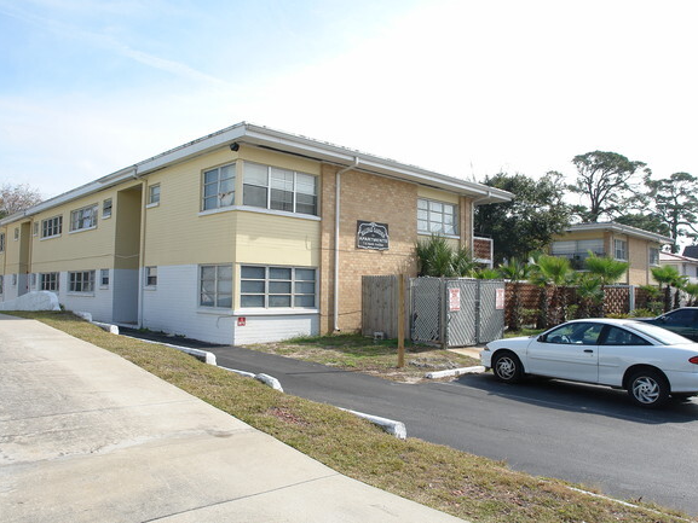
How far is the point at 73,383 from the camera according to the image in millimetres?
7688

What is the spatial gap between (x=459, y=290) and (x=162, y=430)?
34.3 ft

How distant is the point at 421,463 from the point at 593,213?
5976 cm

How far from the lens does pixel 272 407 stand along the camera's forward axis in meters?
6.99

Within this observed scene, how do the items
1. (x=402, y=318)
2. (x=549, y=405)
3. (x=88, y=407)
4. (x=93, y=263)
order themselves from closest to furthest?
1. (x=88, y=407)
2. (x=549, y=405)
3. (x=402, y=318)
4. (x=93, y=263)

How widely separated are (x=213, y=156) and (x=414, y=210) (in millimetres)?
7684

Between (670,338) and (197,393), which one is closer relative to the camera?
(197,393)

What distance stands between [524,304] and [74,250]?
66.2 ft

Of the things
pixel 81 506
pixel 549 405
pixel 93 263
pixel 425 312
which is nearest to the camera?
pixel 81 506

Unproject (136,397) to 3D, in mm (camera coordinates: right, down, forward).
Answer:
(-2818, 1808, 7152)

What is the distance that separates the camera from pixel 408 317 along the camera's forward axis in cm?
1594

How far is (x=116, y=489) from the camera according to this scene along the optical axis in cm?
434

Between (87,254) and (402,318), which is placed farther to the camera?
(87,254)

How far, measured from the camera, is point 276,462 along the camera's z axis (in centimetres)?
513

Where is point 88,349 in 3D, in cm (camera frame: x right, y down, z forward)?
(-501, 170, 1042)

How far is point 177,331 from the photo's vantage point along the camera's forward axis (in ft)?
56.8

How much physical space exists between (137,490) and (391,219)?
51.3 feet

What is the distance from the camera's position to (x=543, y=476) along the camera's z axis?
549cm

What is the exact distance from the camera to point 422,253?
19841 millimetres

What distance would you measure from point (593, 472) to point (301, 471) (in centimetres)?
313

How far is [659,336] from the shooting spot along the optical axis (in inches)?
365

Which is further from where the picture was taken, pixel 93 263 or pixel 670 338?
pixel 93 263

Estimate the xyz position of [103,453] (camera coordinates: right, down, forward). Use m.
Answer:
(-2.34, 1.83, 5.15)
